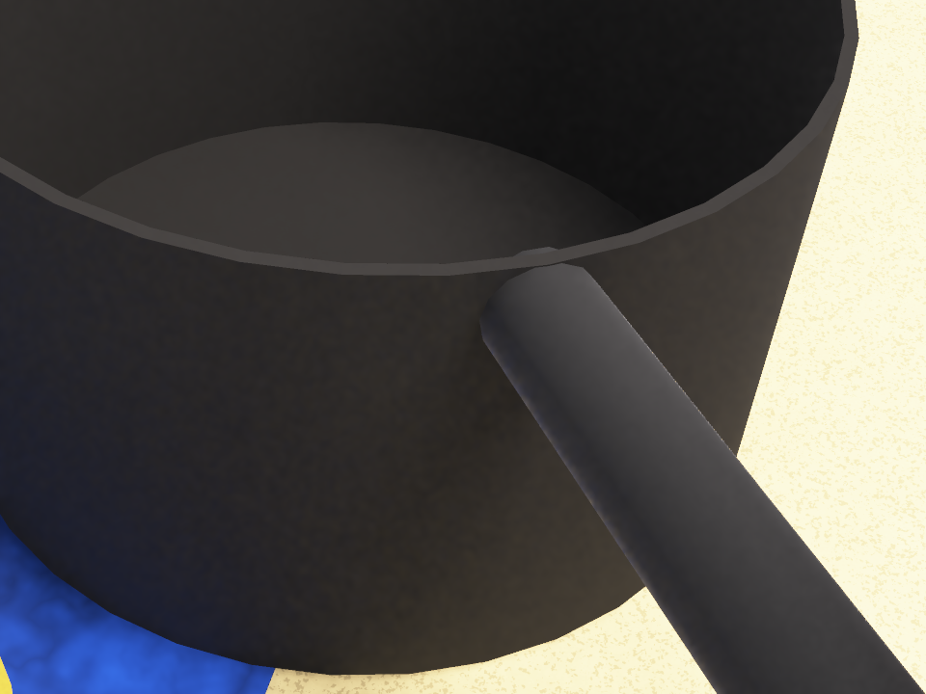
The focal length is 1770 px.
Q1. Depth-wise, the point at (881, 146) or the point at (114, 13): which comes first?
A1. point at (114, 13)

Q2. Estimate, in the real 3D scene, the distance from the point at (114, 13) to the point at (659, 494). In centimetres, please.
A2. 25.7

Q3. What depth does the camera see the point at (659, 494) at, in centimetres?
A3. 25.0

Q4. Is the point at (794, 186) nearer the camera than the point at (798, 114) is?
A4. yes

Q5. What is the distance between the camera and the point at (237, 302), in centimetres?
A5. 30.0

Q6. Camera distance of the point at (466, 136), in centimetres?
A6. 50.8

